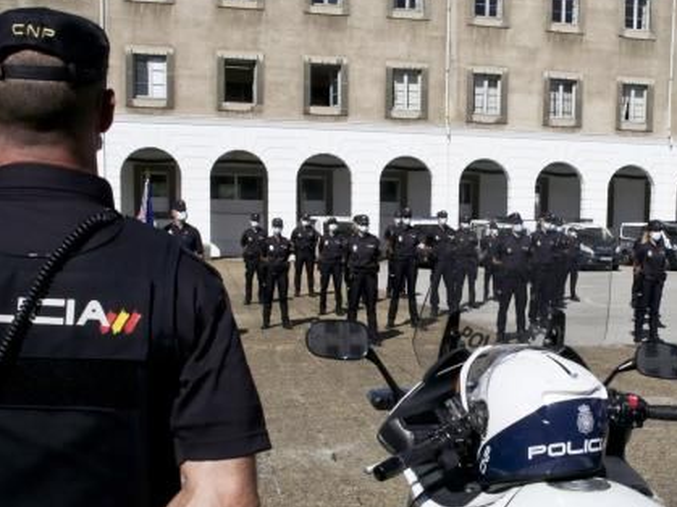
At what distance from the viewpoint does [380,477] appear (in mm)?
2329

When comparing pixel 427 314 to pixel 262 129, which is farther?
pixel 262 129

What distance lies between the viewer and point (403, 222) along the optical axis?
15.8 meters

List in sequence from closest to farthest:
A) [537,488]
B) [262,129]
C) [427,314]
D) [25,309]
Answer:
[25,309] → [537,488] → [427,314] → [262,129]

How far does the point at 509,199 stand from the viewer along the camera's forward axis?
3137cm

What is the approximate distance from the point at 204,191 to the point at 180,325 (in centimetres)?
2848

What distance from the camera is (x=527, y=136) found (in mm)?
30941

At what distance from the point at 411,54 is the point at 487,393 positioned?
95.7 ft

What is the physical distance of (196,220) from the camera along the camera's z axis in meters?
29.7

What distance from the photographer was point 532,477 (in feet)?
6.76

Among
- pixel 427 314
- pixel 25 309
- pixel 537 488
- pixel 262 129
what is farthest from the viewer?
pixel 262 129

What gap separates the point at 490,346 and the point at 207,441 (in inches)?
46.2

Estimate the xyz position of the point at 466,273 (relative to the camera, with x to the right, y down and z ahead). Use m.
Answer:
(0.51, 0.08, 3.71)

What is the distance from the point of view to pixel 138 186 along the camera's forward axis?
32.6 m

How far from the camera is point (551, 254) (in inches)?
212

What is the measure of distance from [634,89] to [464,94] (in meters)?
6.04

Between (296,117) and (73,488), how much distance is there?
28883mm

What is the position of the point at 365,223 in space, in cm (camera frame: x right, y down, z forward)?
(50, -49, 1607)

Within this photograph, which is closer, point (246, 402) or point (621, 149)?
point (246, 402)

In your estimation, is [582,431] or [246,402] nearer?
[246,402]

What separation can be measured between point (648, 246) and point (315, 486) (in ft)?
29.8

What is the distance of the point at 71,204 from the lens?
168 centimetres

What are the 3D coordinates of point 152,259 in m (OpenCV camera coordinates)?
(-0.31, 0.01, 1.64)
